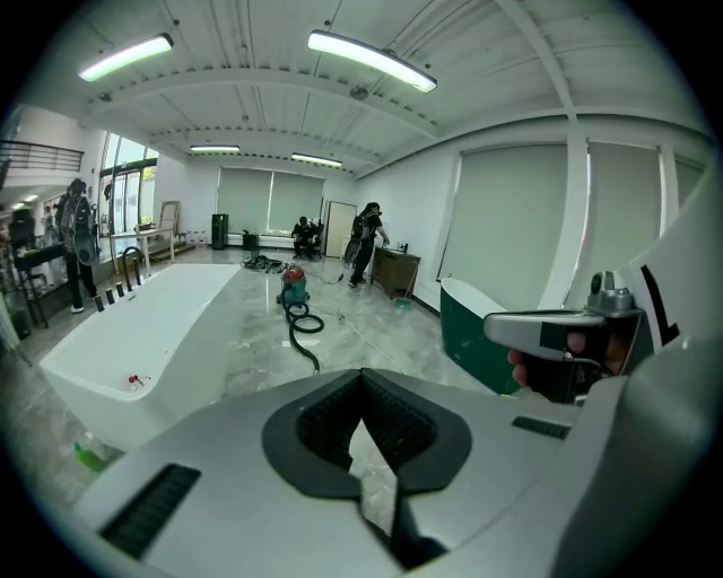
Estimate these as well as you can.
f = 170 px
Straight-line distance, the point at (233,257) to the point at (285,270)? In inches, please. Close to 69.0 inches.
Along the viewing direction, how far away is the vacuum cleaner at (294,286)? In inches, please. 82.6 inches from the camera.
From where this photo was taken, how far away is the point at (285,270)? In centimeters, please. It's 343.0 centimeters away.
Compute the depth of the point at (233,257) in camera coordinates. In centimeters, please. 376.7 centimeters, roughly.
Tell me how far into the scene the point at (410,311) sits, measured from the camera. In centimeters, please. Somewhere near 261.1 centimeters.
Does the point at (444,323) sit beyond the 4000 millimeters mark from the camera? No.
